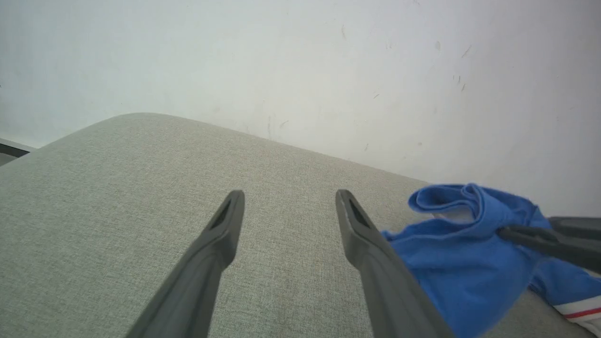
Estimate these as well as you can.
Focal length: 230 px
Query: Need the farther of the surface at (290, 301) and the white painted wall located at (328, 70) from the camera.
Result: The white painted wall located at (328, 70).
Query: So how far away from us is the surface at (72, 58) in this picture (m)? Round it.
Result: 0.60 m.
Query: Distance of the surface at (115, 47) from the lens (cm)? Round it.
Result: 57 cm.
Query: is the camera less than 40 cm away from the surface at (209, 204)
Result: Yes.
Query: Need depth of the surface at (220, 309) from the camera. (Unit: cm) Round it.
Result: 18 cm.
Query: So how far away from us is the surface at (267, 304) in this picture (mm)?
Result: 190 mm.
